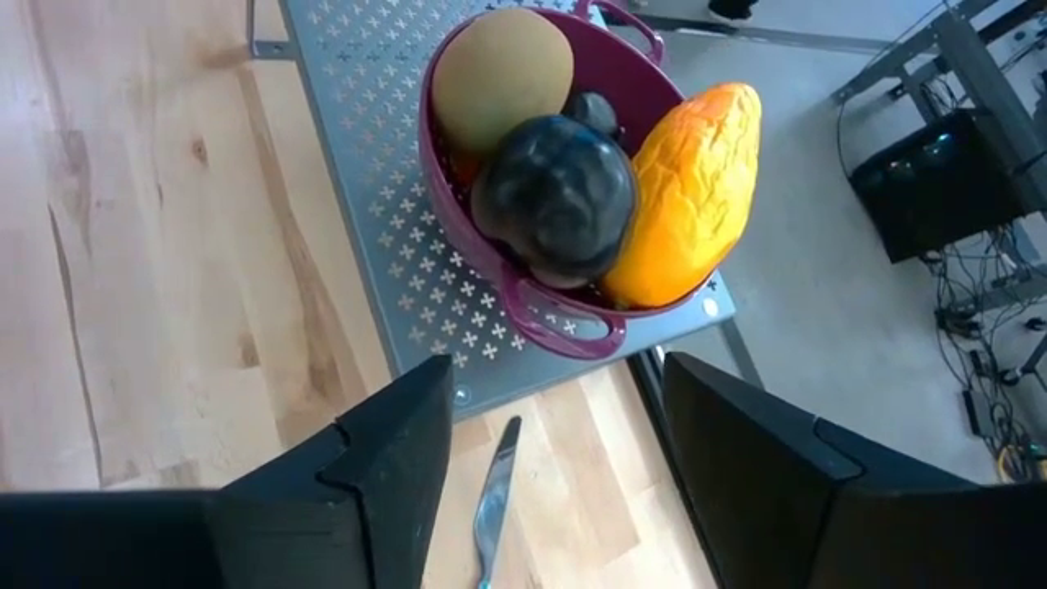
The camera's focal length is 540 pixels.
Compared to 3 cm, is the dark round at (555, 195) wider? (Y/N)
Y
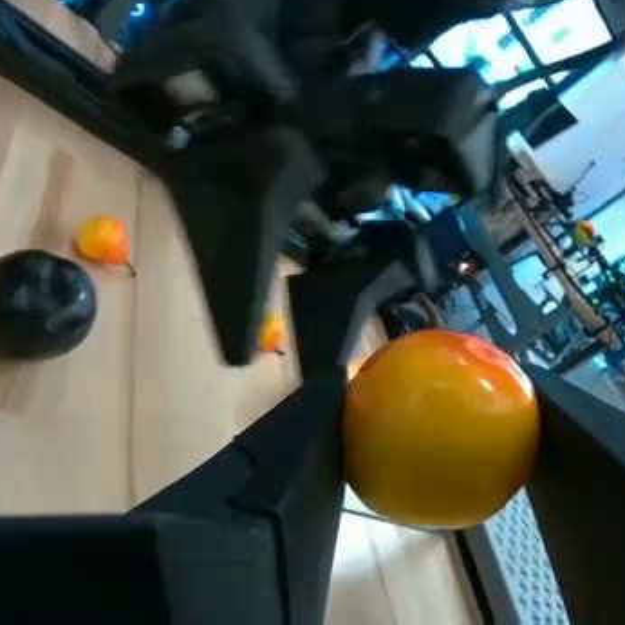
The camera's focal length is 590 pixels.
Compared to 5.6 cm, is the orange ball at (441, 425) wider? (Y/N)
N
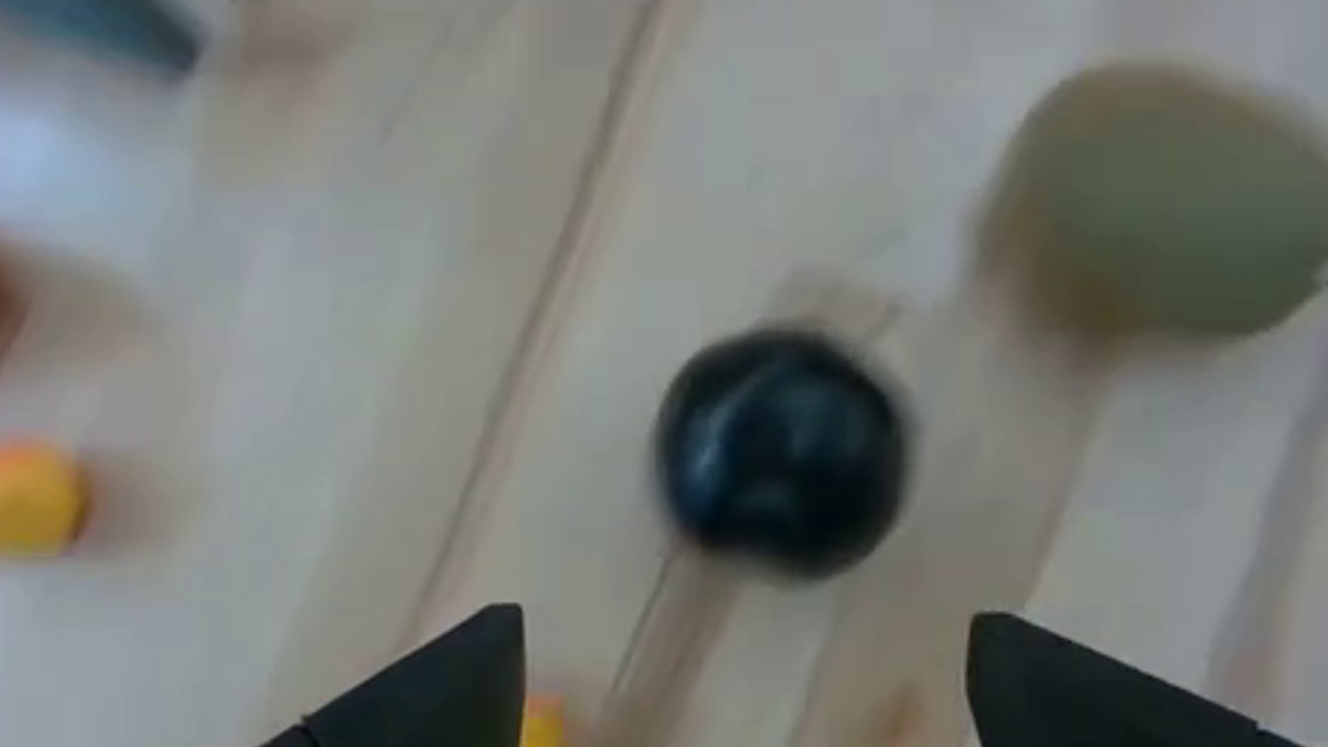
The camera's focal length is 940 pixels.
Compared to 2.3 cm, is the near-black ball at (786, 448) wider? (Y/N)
Y
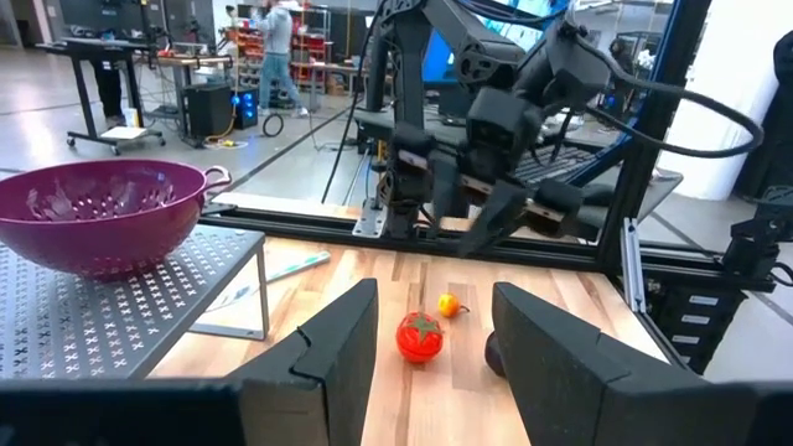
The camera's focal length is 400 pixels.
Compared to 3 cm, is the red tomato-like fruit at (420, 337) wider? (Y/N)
Y
